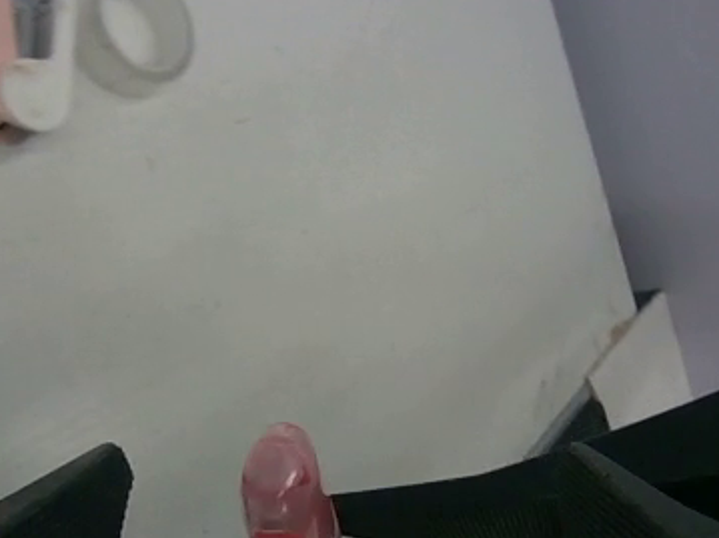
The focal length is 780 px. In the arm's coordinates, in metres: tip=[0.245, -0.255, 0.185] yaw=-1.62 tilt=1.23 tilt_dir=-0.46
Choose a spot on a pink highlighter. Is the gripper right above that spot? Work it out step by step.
Pink highlighter: at (293, 529)
Spot straight below the gripper: (322, 493)
Error right in the image ≈ -0.007 m
Error up in the image ≈ -0.006 m
Image right, in the arm's axes = (cos(yaw), sin(yaw)) = (cos(-1.62), sin(-1.62)) = (-0.049, -0.999)
Image up, in the arm's axes = (-sin(yaw), cos(yaw)) = (0.999, -0.049)
Move = error right × image right + error up × image up = -0.007 × (-0.049, -0.999) + (-0.006) × (0.999, -0.049) = (-0.006, 0.007) m
Goal = tip + move = (0.245, -0.255) + (-0.006, 0.007) = (0.239, -0.248) m
Length of the move = √((-0.006)² + 0.007²) = 0.009 m
Lined up (within 0.02 m)? 0.009 < 0.02, so yes
